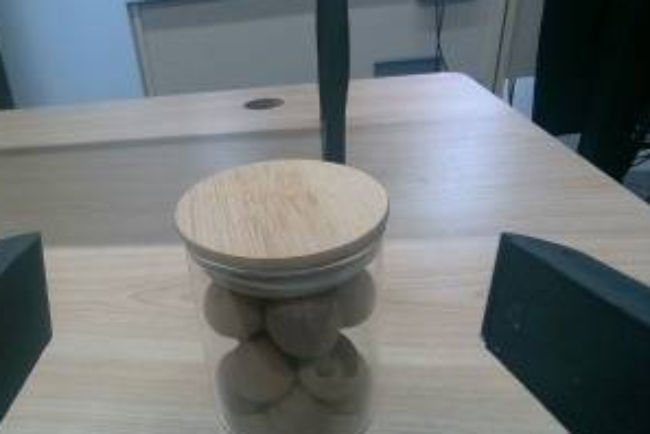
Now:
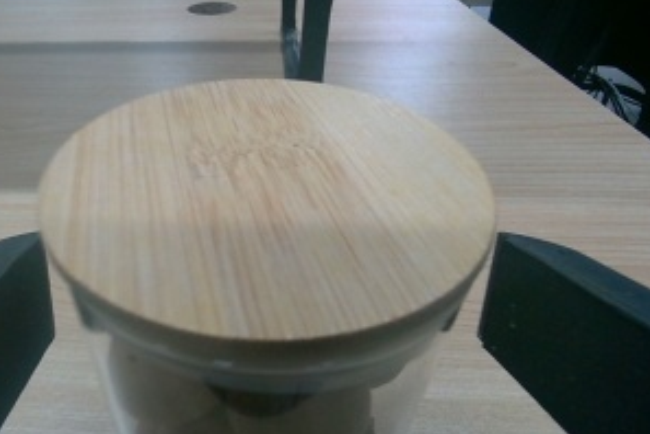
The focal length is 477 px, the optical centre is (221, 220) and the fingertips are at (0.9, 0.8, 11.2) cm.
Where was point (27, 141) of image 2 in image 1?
[127, 212]
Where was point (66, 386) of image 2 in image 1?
[165, 361]
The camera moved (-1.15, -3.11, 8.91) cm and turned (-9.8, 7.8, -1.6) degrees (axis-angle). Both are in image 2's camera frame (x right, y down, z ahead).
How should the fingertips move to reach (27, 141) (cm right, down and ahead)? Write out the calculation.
Same point in image 1: (127, 212)
Lens distortion: small
Without the rotation = (127, 212) rotated by (9.8, -7.8, 1.6) degrees = (56, 124)
Shift in x = 56 - 27 = 29 px
Pixels from centre = 56 - 221 = -165 px
Depth = (focal length · move right - pixels from centre · move ahead) / shift = (477 · (-1.15) - (-165) · 8.91) / 29 = (-548.55 - (-1470.15)) / 29 = 921.6 / 29 = 31.8 cm
Right of the camera = (x - centre x) · depth / focal length = (27 - 221) · 31.8 / 477 = -12.9 cm
Down from the camera = (y - centre y) · depth / focal length = (141 - 220) · 31.8 / 477 = -5.3 cm
Offset = (right, down, depth) - fingertips = (-12.9, -5.3, 31.8) - (0.9, 0.8, 11.2) = (-13.8, -6.1, 20.6) cm
Would closing now pinch that exact spot? no
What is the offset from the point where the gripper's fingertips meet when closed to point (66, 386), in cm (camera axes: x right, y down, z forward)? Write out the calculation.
Same point in image 1: (165, 361)
Lens distortion: small
Without the rotation = (165, 361) rotated by (9.8, -7.8, 1.6) degrees = (98, 276)
Shift in y = 276 - 386 = -110 px
Pixels from centre = 276 - 220 = 56 px
Depth = (focal length · move down - pixels from centre · move ahead) / shift = (477 · (-3.11) - 56 · 8.91) / (-110) = (-1483.47 - 498.96) / (-110) = -1982.43 / (-110) = 18.0 cm
Right of the camera = (x - centre x) · depth / focal length = (66 - 221) · 18.0 / 477 = -5.8 cm
Down from the camera = (y - centre y) · depth / focal length = (386 - 220) · 18.0 / 477 = 6.3 cm
Offset = (right, down, depth) - fingertips = (-5.8, 6.3, 18.0) - (0.9, 0.8, 11.2) = (-6.7, 5.5, 6.8) cm
Would closing now pinch that exact spot? no
